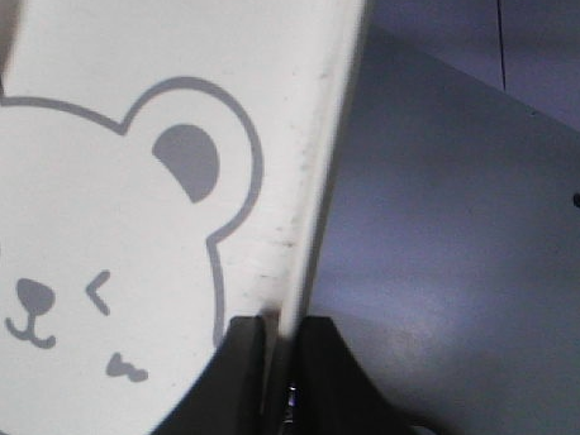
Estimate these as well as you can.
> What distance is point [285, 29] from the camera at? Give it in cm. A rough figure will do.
12 centimetres
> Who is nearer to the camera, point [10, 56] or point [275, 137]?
Point [275, 137]
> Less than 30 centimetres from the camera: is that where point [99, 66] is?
Yes
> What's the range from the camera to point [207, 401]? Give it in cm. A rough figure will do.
8 centimetres
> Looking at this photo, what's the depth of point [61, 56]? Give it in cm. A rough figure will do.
14 centimetres
